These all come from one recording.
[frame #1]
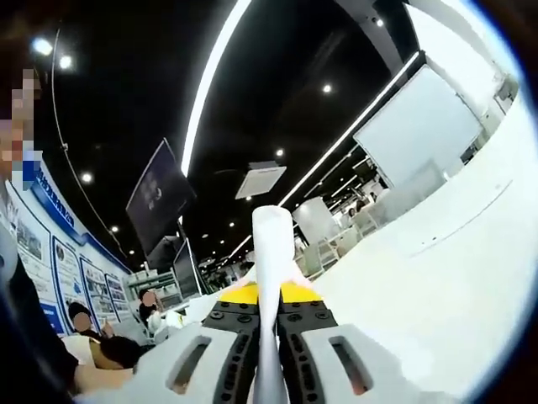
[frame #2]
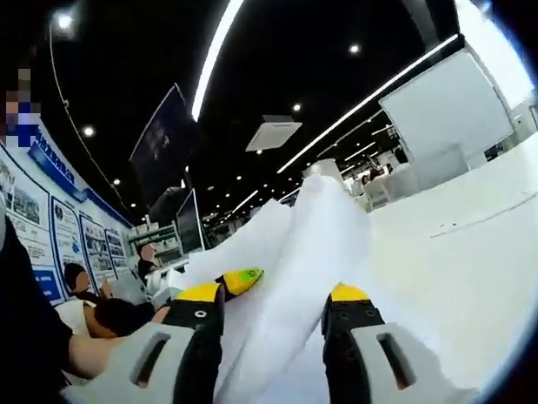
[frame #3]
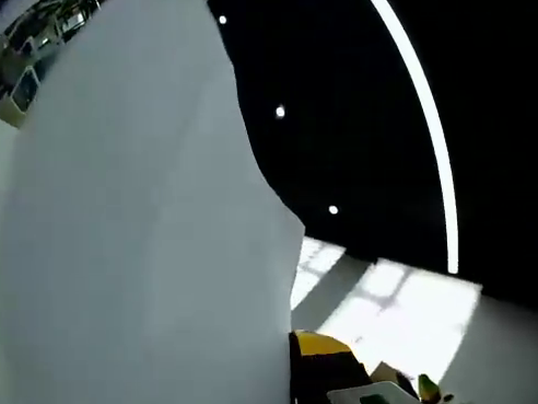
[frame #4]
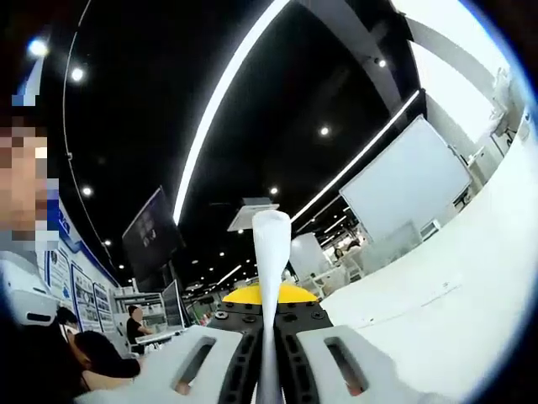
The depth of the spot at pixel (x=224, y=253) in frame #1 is 5.55 metres.
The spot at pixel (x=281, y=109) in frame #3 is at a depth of 2.78 metres.
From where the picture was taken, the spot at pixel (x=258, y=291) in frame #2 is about 0.20 metres away.
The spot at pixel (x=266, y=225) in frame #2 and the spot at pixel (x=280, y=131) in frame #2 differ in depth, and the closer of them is the spot at pixel (x=266, y=225) in frame #2.
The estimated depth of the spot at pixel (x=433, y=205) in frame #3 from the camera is 2.21 metres.
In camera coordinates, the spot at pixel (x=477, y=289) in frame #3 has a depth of 1.78 metres.
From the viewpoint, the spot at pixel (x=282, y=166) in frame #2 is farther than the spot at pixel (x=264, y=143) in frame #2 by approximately 1.90 metres.
